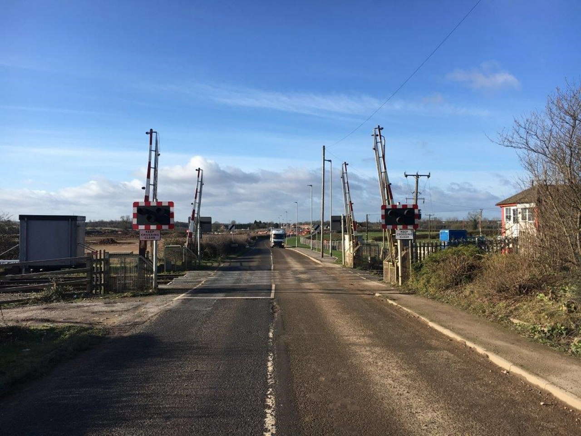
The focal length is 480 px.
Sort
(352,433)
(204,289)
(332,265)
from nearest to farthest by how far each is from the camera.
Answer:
(352,433) < (204,289) < (332,265)

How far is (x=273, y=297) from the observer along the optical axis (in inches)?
602

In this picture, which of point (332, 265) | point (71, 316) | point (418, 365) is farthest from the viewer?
point (332, 265)

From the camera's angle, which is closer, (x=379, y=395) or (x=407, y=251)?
(x=379, y=395)

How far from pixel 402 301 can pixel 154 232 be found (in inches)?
347

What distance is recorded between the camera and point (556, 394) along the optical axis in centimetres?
571

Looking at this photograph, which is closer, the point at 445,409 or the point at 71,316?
the point at 445,409

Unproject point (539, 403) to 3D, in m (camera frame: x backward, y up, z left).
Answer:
(-5.55, -2.13, -2.86)

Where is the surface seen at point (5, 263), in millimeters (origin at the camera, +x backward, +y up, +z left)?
(-21172, -1981, 12511)

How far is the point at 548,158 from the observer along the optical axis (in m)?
10.0

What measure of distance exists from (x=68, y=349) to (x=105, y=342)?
3.21ft

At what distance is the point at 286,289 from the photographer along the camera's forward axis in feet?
58.0

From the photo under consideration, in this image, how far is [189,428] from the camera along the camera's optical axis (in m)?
4.81

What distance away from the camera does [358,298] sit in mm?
15328

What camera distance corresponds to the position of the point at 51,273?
15.6m

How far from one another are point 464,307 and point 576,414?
22.6 ft

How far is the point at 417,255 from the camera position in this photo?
737 inches

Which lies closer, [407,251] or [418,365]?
[418,365]

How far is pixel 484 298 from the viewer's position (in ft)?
37.8

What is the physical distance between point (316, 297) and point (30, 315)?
26.7 feet

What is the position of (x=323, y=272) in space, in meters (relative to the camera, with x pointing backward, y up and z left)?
(-27.97, -3.14, -1.93)

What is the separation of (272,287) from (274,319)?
24.0 ft

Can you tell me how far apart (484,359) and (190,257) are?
91.8 ft
